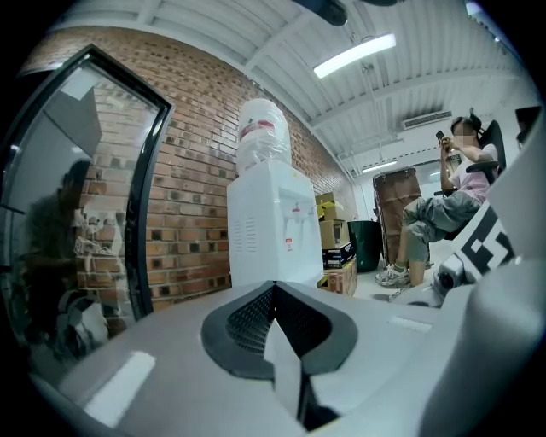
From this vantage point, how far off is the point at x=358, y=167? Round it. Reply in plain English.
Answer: 400 cm.
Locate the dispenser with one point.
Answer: x=269, y=222
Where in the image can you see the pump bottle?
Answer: I can't see the pump bottle here.
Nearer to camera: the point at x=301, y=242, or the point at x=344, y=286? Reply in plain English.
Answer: The point at x=301, y=242 is in front.
